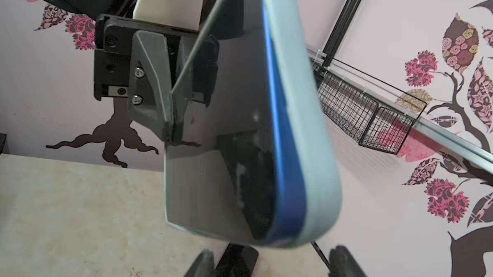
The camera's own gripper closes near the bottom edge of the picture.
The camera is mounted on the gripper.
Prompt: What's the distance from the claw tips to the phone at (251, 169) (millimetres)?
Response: 46

